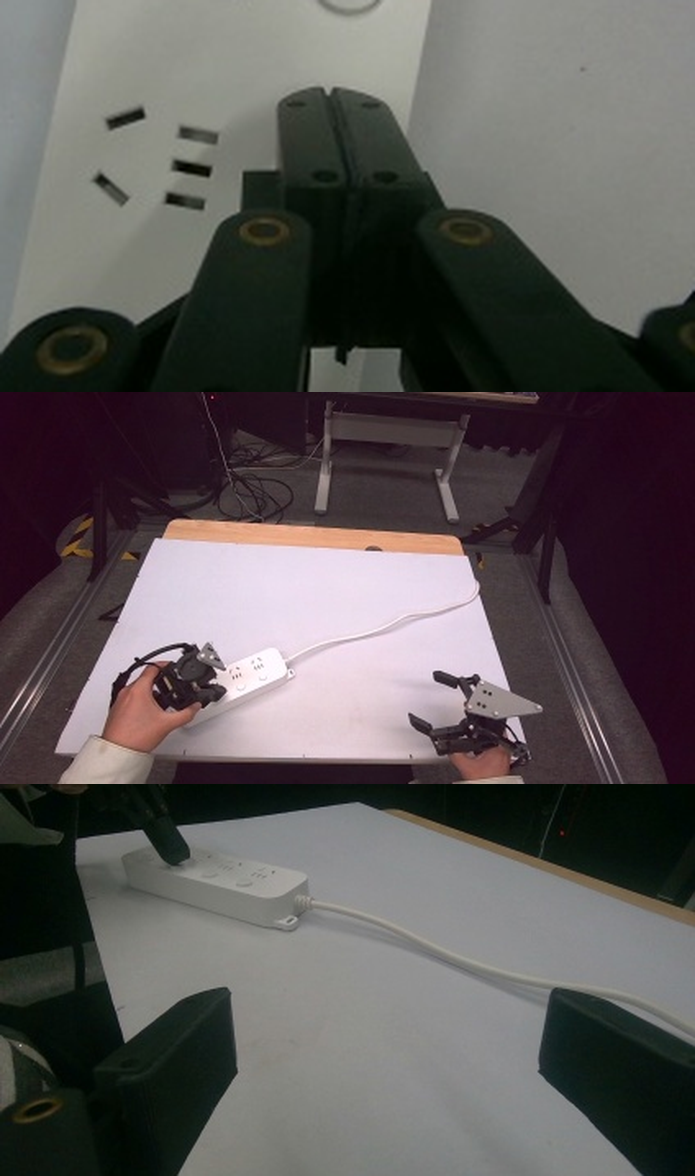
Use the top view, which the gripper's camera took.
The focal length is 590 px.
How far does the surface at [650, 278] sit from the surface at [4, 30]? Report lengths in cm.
17.1 cm
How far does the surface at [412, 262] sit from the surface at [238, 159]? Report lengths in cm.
4.9 cm
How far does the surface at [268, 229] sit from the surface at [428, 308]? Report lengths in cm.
2.2 cm
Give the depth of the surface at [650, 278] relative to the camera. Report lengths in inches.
6.1 in, roughly.
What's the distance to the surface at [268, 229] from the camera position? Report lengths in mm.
It's 76 mm away.
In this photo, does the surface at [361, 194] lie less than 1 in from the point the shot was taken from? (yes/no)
no
